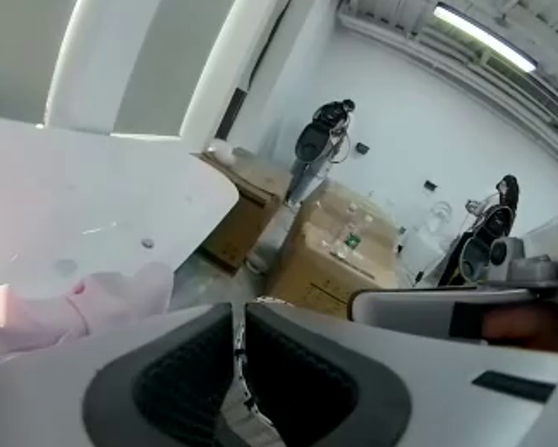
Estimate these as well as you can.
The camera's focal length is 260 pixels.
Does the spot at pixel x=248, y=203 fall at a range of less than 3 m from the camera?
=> Yes.
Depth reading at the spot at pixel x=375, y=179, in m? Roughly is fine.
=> About 3.6 m.
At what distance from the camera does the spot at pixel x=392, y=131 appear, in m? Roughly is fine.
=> About 3.4 m.
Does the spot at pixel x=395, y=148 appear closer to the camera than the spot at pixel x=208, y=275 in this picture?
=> No.
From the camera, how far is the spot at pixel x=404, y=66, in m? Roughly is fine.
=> About 3.1 m.
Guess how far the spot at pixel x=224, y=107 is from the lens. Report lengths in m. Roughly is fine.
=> About 1.6 m.
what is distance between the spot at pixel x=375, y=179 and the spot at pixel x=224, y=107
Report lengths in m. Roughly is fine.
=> About 2.7 m.
